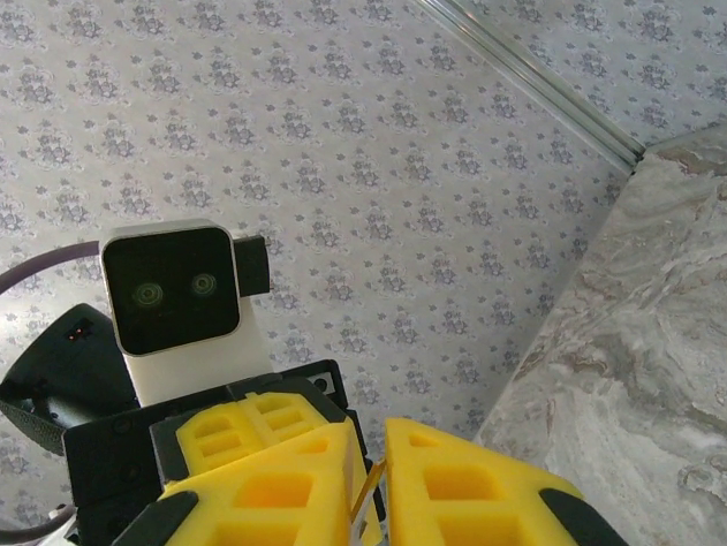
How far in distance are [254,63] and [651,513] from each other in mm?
712

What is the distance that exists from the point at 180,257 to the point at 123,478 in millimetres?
71

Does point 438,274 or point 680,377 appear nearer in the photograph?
point 680,377

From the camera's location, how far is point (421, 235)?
70.4cm

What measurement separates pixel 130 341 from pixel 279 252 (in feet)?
1.764

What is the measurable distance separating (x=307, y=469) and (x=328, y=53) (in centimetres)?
70.3

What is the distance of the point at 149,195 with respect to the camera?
0.639m

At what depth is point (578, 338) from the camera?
598 mm

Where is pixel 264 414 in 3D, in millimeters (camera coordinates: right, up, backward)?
(-29, -41, -130)

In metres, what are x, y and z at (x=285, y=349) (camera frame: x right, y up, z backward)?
(-0.118, -0.115, -0.677)

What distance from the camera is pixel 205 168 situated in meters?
0.650

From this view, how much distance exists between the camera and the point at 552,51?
66.4 cm

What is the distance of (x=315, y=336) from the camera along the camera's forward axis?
26.88 inches

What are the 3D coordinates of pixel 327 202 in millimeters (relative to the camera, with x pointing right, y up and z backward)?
(-54, 107, -679)

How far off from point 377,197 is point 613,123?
401 mm

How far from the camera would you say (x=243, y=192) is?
659 millimetres

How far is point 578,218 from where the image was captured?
0.745 metres

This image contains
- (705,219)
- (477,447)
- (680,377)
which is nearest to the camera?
(477,447)

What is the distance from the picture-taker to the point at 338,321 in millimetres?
687

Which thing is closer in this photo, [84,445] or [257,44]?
[84,445]

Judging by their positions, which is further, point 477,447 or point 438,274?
point 438,274

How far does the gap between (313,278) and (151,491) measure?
54.2 cm

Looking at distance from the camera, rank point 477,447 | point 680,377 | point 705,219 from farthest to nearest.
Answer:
point 705,219 > point 680,377 > point 477,447
